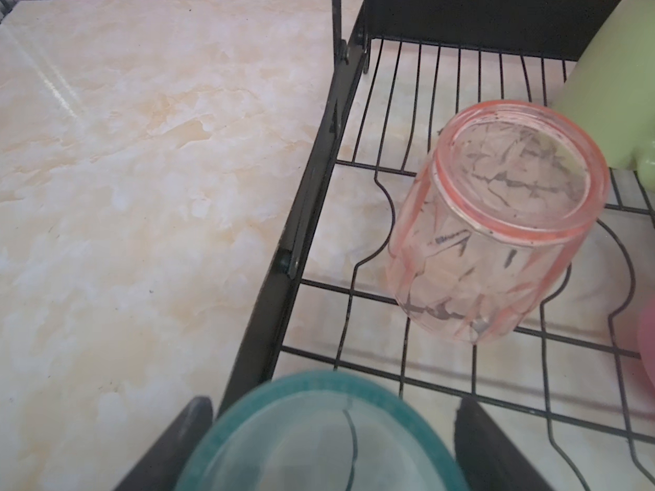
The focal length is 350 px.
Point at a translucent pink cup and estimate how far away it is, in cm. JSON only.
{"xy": [508, 194], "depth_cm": 13.0}
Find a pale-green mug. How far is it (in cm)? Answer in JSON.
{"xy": [654, 87], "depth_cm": 19.7}
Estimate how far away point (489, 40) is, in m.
0.311
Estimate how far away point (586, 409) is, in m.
0.182
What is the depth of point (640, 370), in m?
0.185
